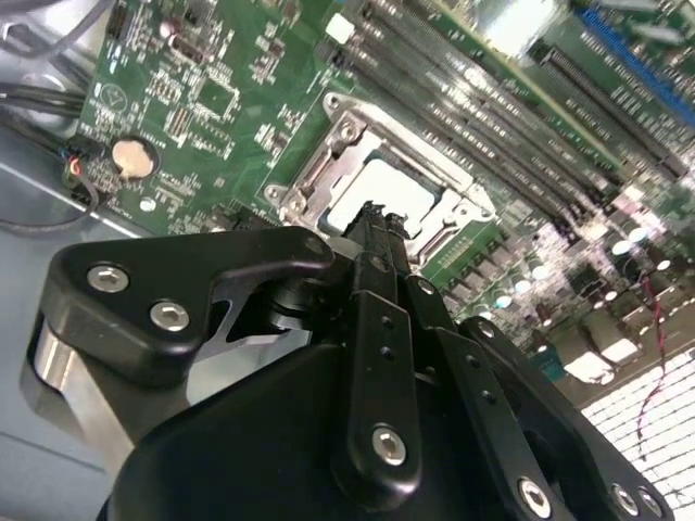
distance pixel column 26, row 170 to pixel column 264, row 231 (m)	0.187
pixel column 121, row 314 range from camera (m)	0.067
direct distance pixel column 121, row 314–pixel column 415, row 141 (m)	0.160
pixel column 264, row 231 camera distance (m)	0.106
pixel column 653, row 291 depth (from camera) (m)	0.227
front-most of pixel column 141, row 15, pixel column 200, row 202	pixel column 141, row 15
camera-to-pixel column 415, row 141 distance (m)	0.198
